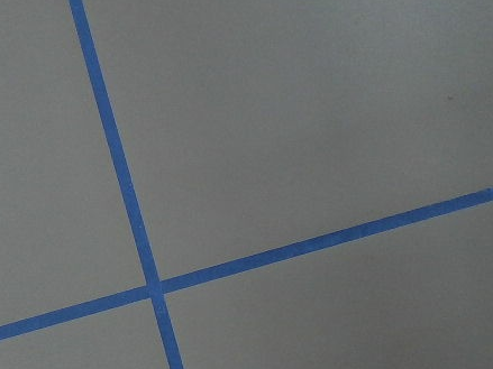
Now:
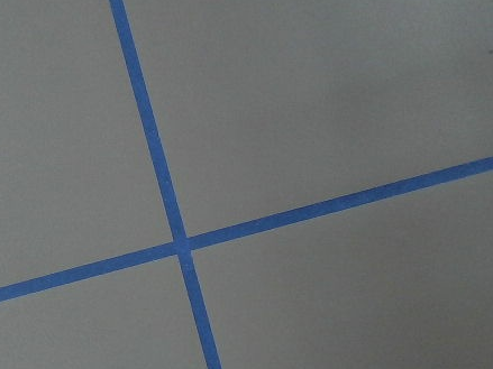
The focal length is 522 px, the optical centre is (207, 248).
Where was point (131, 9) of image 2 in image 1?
[103, 57]
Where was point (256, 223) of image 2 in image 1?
[227, 266]
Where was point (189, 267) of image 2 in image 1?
[162, 310]
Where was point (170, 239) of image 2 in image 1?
[143, 283]
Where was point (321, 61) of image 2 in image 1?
[288, 108]
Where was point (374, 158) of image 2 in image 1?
[340, 202]
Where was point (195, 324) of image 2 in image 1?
[169, 366]
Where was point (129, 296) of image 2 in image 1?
[103, 340]
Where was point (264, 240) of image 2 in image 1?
[235, 282]
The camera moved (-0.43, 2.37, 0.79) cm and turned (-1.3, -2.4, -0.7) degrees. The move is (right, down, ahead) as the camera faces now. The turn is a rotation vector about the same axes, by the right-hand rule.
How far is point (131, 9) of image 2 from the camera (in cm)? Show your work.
Match in image 1: (103, 57)
Lens distortion: small
With the camera's turn undone = (103, 57) rotated by (1.3, 2.4, 0.7) degrees = (127, 44)
Parallax in y = 44 - 9 = 35 px
Pixels from centre = 44 - 248 = -204 px
Depth = (focal length · move down - pixels from centre · move ahead) / parallax = (522 · 2.37 - (-204) · 0.79) / 35 = (1237.14 - (-161.16)) / 35 = 1398.3 / 35 = 40.0 cm
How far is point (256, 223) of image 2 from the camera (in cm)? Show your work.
Match in image 1: (227, 266)
Lens distortion: small
With the camera's turn undone = (227, 266) rotated by (1.3, 2.4, 0.7) degrees = (249, 255)
Parallax in y = 255 - 223 = 32 px
Pixels from centre = 255 - 248 = 7 px
Depth = (focal length · move down - pixels from centre · move ahead) / parallax = (522 · 2.37 - 7 · 0.79) / 32 = (1237.14 - 5.53) / 32 = 1231.61 / 32 = 38.5 cm
